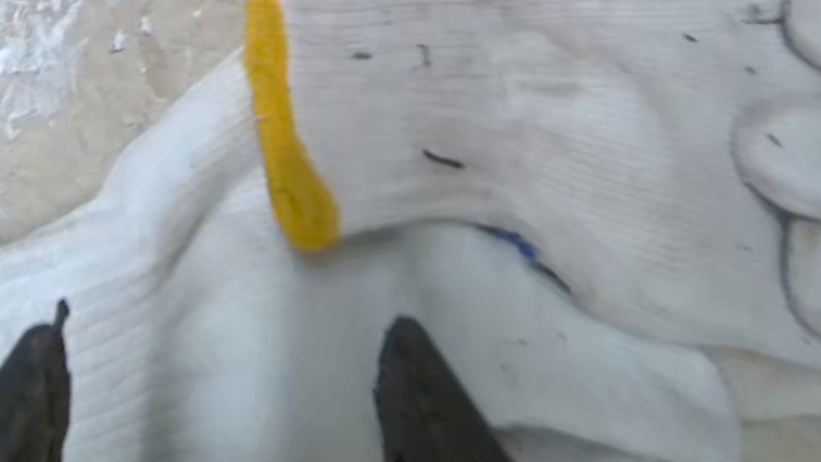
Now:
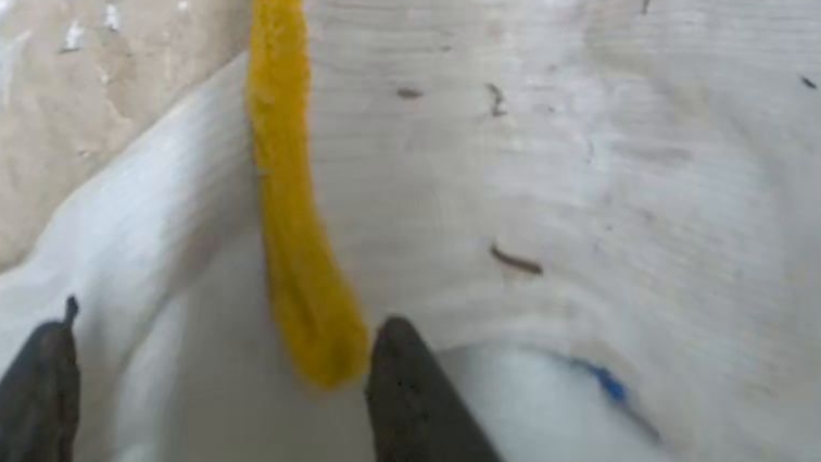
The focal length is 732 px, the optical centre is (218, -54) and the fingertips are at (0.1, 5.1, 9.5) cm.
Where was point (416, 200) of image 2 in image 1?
[370, 125]
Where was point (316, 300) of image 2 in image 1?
[302, 199]
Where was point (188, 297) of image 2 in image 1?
[215, 212]
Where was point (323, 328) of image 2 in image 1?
[306, 208]
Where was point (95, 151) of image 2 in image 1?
[139, 123]
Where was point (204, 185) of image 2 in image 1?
[219, 132]
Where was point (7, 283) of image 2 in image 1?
[83, 212]
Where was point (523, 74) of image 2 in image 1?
[447, 37]
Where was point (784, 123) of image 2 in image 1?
[671, 68]
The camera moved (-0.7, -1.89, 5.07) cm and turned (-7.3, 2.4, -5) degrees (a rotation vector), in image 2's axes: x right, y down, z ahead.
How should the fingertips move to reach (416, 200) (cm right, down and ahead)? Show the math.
Match in image 1: (370, 125)
Lens distortion: small
Corrected for the turn = (370, 125) rotated by (7.3, -2.4, 5) degrees = (323, 39)
Parallax in y = 39 - 200 = -161 px
Pixels from centre = 39 - (-54) = 93 px
Depth = (focal length × move down - pixels from centre × move ahead) / parallax = (732 × (-1.89) - 93 × 5.07) / (-161) = (-1383.48 - 471.51) / (-161) = -1854.99 / (-161) = 11.5 cm
Right of the camera ≈ 3.1 cm
Down from the camera ≈ 3.7 cm
From the fingertips = (right, down, depth) - fingertips = (3.1, 3.7, 11.5) - (0.1, 5.1, 9.5) = (3.0, -1.4, 2.0) cm
Between the fingers? no
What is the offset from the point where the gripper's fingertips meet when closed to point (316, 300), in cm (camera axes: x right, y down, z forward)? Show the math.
Match in image 1: (302, 199)
Lens distortion: small
Corrected for the turn = (302, 199) rotated by (7.3, -2.4, 5) degrees = (251, 103)
Parallax in y = 103 - 300 = -197 px
Pixels from centre = 103 - (-54) = 157 px
Depth = (focal length × move down - pixels from centre × move ahead) / parallax = (732 × (-1.89) - 157 × 5.07) / (-197) = (-1383.48 - 795.99) / (-197) = -2179.47 / (-197) = 11.1 cm
Right of the camera ≈ 1.5 cm
Down from the camera ≈ 5.0 cm
From the fingertips = (right, down, depth) - fingertips = (1.5, 5.0, 11.1) - (0.1, 5.1, 9.5) = (1.4, -0.1, 1.6) cm
Between the fingers? maybe
